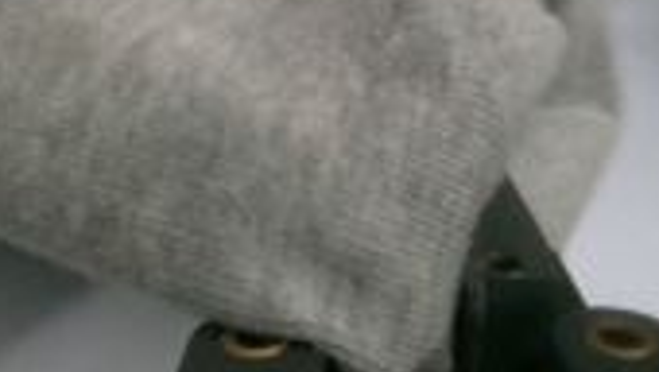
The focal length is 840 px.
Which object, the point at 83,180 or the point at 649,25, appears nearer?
the point at 83,180

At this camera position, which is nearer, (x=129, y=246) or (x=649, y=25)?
(x=129, y=246)

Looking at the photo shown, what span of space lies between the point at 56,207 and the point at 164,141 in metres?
0.013

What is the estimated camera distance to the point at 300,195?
8.0cm

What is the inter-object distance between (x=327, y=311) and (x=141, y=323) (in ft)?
0.328

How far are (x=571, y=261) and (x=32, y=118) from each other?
175 millimetres

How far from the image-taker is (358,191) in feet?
0.265

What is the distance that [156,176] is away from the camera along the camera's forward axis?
82 millimetres

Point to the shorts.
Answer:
[67, 83]

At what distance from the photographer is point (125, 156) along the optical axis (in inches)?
3.28

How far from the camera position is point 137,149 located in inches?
3.27

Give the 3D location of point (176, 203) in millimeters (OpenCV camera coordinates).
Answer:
(-15, 2, 82)

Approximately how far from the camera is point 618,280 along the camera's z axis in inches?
9.23

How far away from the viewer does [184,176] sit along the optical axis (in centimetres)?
8.2

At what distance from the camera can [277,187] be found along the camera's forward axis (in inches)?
3.17

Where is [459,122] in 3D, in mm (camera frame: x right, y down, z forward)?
(13, -6, 84)
